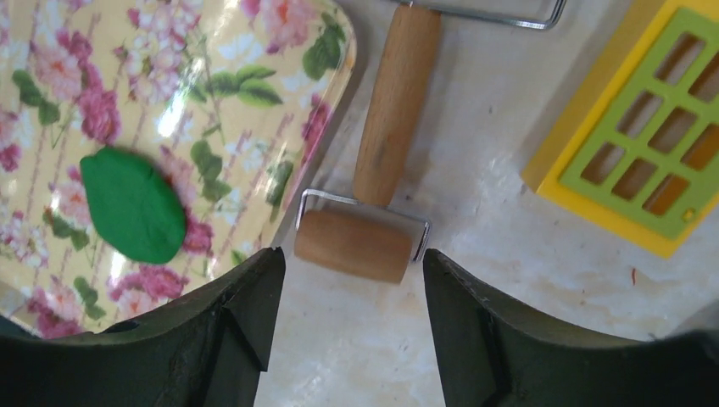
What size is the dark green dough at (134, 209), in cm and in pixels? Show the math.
Real span ≈ 7.7 cm
Opposite edges: (104, 147), (161, 263)
Apparent span = sqrt((161 - 104)^2 + (263 - 147)^2) = 129 px
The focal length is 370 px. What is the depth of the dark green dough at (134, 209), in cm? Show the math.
Depth = focal length * real span / apparent span = 370 * 7.7 / 129 = 22.1 cm
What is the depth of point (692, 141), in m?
0.14
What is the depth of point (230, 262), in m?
0.23
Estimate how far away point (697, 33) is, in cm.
13.0
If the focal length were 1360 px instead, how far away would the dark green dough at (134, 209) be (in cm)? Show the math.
Depth = focal length * real span / apparent span = 1360 * 7.7 / 129 = 81.2 cm
